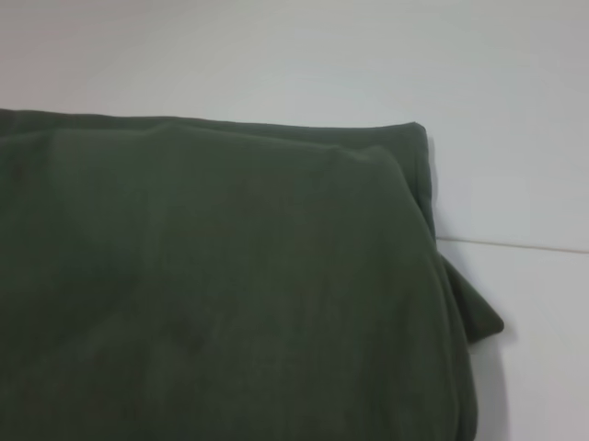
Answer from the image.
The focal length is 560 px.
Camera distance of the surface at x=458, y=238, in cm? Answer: about 28.5 centimeters
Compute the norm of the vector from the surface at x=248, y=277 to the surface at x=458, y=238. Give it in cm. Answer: about 11.0 centimeters
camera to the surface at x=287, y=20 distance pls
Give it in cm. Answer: about 50.6 centimeters
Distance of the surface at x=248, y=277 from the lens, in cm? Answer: about 25.7 centimeters
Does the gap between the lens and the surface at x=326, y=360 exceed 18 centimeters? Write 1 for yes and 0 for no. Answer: 1
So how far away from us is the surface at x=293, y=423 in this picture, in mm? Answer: about 215 millimeters
